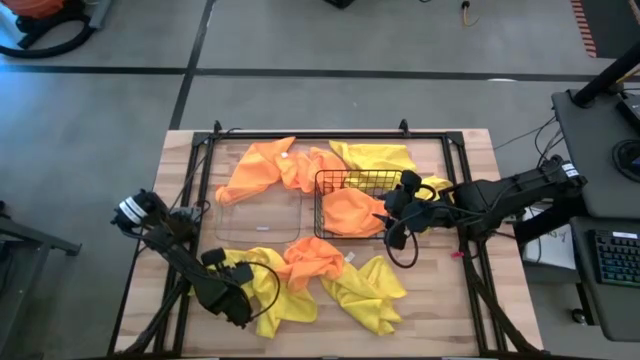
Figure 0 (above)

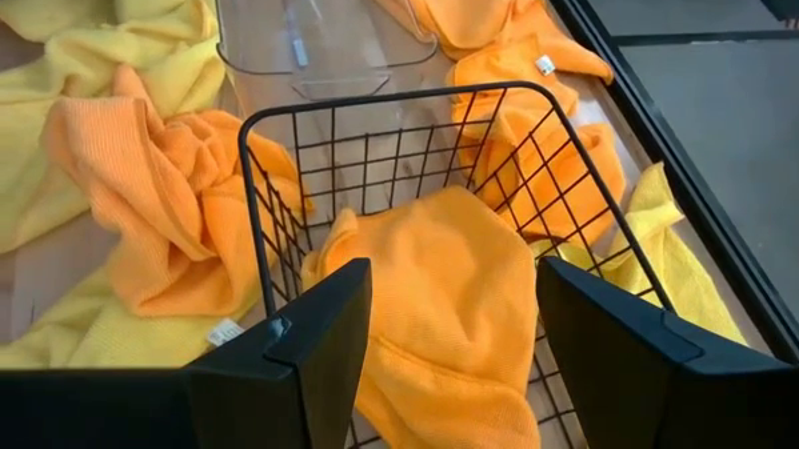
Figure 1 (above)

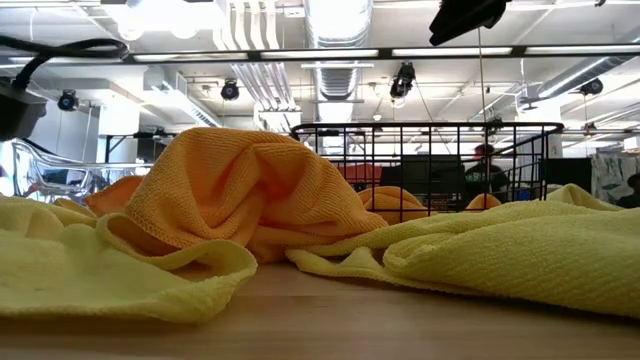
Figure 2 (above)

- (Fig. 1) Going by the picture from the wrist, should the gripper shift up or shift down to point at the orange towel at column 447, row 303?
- Down
